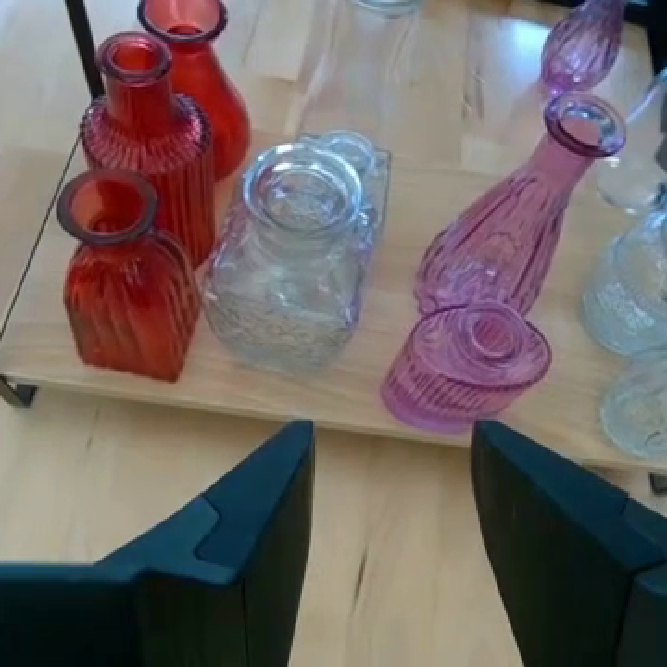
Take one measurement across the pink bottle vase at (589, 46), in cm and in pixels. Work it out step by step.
Physical size ≈ 5.9 cm
Opposite edges: (545, 42), (617, 50)
Apparent size = √((617 - 545)² + (50 - 42)²) = 72 px
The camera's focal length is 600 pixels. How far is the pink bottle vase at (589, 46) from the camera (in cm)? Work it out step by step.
Distance = focal length · physical size / apparent size = 600 · 5.9 / 72 = 49.2 cm
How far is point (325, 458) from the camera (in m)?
0.36
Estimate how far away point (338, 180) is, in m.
0.23
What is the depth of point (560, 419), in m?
0.34
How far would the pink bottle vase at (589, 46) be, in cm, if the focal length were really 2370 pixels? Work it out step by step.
Distance = focal length · physical size / apparent size = 2370 · 5.9 / 72 = 194.2 cm
